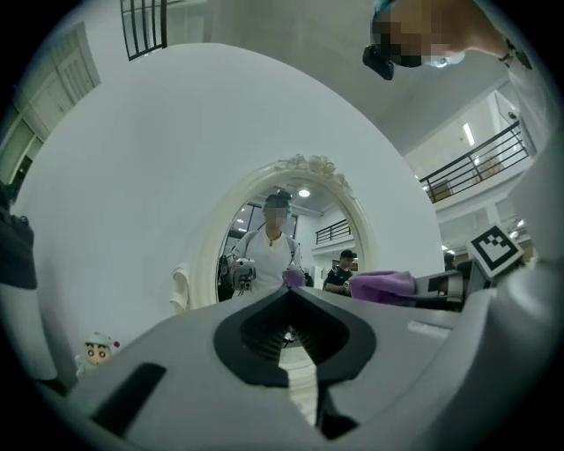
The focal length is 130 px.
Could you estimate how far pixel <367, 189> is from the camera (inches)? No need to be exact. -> 20 in
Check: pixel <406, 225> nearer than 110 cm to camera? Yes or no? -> yes
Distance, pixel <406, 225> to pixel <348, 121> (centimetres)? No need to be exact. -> 76 cm
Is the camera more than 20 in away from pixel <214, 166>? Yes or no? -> no
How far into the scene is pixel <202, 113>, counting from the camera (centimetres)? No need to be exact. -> 36 cm
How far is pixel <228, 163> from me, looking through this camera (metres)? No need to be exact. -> 0.34 m
